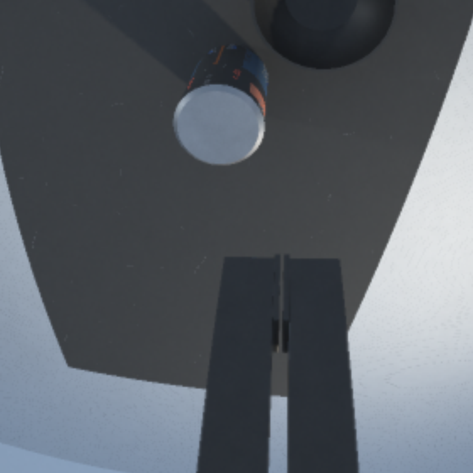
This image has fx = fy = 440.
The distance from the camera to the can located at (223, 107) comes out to 13.1 in.
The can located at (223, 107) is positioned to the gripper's left.
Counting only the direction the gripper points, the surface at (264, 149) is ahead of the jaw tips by 13.2 in.
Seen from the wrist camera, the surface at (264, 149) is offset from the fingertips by 1.0 in left.
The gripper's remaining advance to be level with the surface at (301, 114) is 13.2 in.
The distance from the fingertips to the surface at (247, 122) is 9.5 in.
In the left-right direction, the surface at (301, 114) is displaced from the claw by 0.6 in right.
